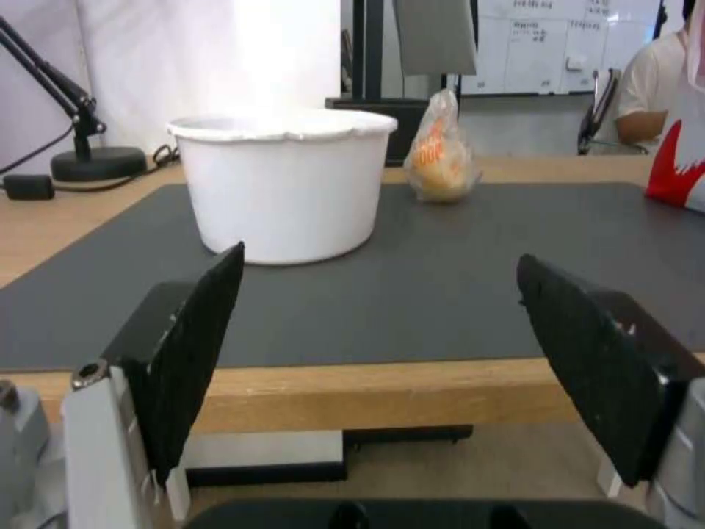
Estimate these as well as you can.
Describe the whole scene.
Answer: A white round tub and a clear plastic bag with orange print sit on a dark grey mat on a wooden table, with the gripper's two black fingers in the foreground. A black lamp stands on the left, and part of a white and red bag is visible at the right edge. In the background there is a whiteboard with writing and a person partly in view.
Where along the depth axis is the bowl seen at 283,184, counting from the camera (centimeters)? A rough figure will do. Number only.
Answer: 30
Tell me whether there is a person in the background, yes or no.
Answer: Yes, a person is partly visible in the background on the right.
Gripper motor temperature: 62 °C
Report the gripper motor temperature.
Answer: The gripper motor temperature is 62 °C.
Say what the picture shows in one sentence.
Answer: The picture shows a gripper facing a wooden table with a white tub and a clear plastic bag on a dark mat.
